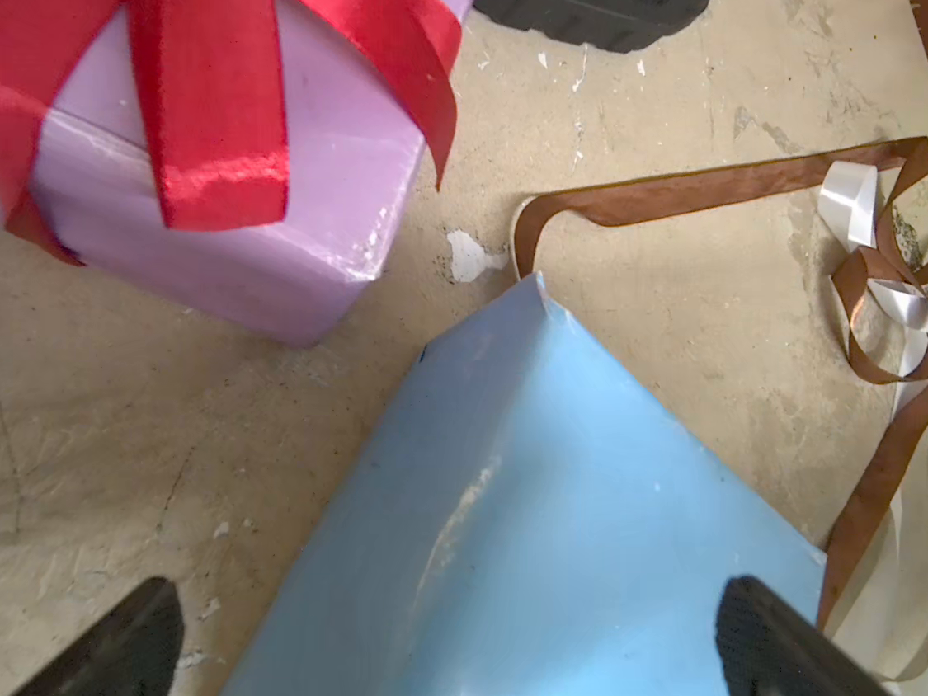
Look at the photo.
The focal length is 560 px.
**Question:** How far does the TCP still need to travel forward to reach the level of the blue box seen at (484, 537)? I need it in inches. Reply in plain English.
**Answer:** Approximately 1.0in.

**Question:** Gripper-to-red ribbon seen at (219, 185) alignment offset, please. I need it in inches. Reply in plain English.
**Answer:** I'd say 1.6in left and 2.4in up.

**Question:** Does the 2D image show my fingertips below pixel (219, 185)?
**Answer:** Yes.

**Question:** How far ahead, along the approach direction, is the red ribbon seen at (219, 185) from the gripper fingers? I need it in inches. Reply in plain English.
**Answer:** 1.2in more.

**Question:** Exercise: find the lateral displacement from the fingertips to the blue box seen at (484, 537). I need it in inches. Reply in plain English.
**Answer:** 0.2in right.

